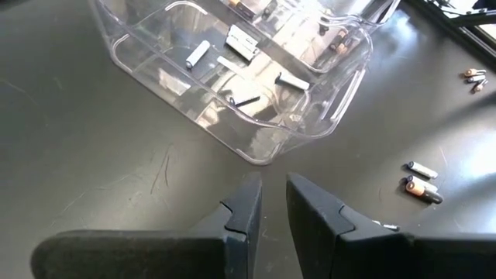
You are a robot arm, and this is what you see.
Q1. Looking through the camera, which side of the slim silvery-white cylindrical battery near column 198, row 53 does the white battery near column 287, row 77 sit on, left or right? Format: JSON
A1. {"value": "right"}

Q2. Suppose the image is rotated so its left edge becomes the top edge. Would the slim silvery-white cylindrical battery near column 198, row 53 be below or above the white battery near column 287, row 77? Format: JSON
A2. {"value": "above"}

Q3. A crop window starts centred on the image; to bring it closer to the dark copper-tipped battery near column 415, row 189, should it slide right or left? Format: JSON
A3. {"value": "right"}

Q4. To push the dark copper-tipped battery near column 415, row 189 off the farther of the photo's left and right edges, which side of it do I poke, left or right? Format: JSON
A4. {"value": "right"}

